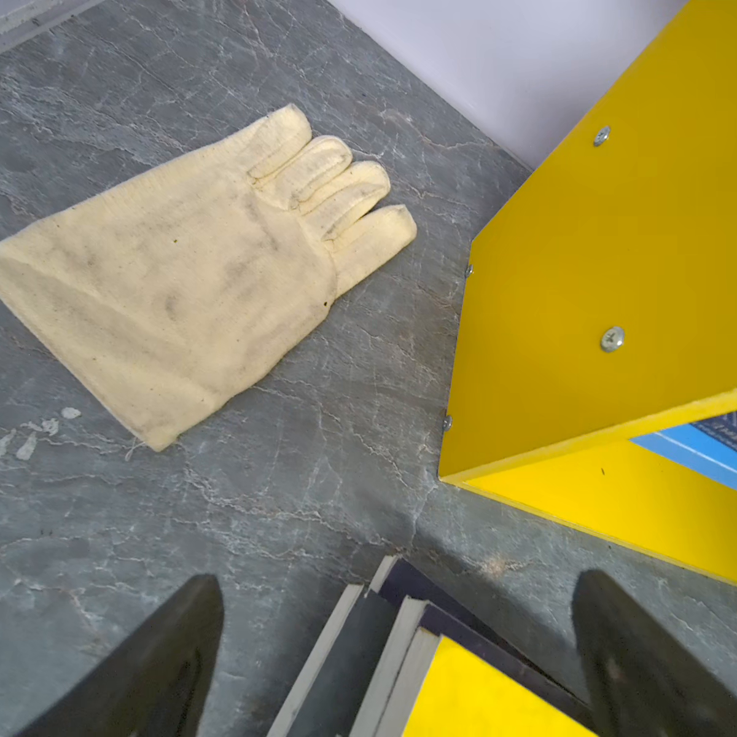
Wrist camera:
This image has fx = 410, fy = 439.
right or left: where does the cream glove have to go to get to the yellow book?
Right.
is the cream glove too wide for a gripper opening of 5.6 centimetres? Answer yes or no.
Yes.
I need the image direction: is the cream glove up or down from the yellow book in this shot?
Up.
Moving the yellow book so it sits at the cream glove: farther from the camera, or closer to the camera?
Farther.
